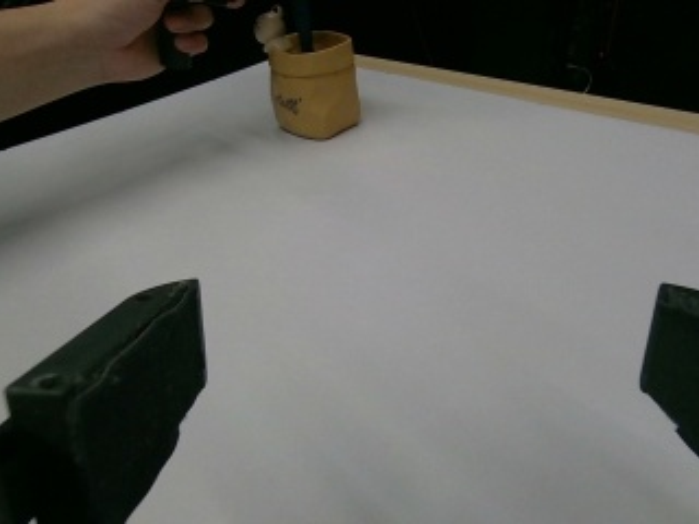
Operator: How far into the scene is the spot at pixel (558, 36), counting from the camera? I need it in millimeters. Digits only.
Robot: 1547
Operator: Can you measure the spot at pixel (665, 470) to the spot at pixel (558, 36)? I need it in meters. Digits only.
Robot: 1.719
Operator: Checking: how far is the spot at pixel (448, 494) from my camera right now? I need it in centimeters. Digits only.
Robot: 16.9
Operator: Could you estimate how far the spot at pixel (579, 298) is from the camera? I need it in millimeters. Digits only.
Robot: 235
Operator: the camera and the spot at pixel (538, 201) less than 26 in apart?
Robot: yep
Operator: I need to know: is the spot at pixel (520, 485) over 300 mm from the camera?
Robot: nope
